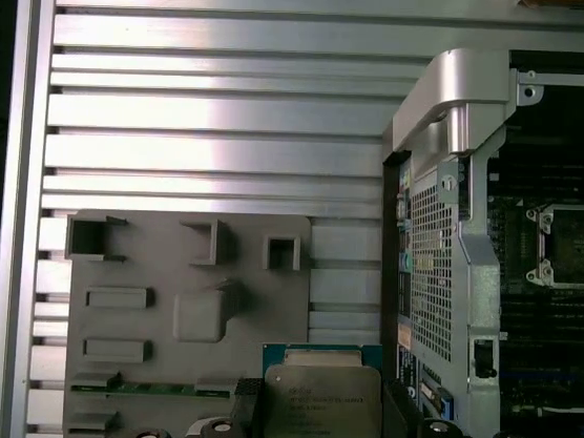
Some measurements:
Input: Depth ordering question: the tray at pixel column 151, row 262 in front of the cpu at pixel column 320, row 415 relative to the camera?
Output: Nope
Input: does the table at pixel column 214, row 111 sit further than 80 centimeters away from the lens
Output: Nope
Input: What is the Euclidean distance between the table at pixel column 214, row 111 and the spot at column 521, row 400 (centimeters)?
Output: 35.5 centimeters
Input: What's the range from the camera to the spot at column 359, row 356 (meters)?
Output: 0.160 meters
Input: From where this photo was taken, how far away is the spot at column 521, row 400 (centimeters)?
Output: 30.0 centimeters
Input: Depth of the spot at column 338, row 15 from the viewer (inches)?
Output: 16.2 inches
